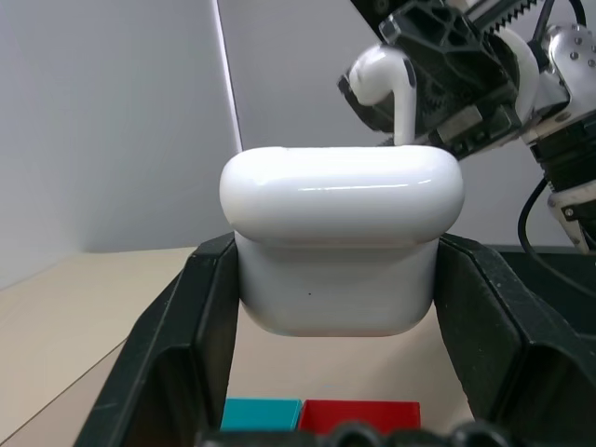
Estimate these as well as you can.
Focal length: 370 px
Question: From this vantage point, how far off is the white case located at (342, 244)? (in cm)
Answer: It's about 7.6 centimetres away.

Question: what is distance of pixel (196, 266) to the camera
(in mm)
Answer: It's roughly 75 millimetres from the lens.

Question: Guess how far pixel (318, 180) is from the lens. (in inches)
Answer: Looks like 2.8 inches.

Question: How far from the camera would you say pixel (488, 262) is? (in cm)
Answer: It's about 7.2 centimetres away.

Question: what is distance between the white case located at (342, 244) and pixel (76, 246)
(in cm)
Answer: It's about 87.6 centimetres.

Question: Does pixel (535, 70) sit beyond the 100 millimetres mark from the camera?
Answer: yep

